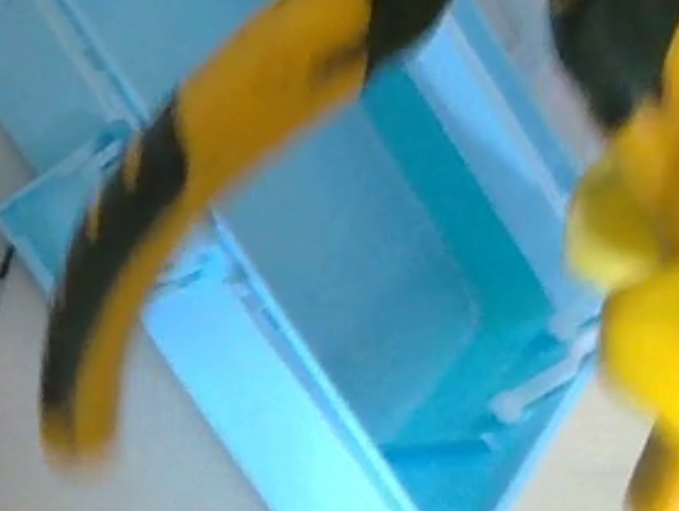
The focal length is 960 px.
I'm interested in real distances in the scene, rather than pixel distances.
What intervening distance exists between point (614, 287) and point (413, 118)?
10.33 inches

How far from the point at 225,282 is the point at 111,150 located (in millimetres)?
47

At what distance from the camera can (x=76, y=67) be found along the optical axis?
242mm

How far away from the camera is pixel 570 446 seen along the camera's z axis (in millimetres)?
432

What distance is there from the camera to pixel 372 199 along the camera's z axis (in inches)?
15.03

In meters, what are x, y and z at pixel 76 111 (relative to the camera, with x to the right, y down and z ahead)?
(-0.072, -0.039, 0.257)

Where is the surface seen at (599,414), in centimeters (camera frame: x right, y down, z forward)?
(11.8, 7.2, 45.1)

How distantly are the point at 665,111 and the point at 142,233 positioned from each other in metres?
0.058

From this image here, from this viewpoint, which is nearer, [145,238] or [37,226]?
[145,238]

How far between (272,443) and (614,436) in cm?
21.5

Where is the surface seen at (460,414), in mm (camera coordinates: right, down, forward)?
(43, 56, 351)

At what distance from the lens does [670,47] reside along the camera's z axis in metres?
0.101

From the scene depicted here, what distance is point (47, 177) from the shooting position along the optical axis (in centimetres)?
26.6

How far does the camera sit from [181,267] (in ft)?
0.867

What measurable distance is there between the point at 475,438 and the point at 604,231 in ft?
0.719

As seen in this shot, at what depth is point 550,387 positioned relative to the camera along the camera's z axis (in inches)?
12.97

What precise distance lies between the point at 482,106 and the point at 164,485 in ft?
0.528

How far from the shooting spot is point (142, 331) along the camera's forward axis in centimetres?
30.8

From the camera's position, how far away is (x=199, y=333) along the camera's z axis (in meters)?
0.281
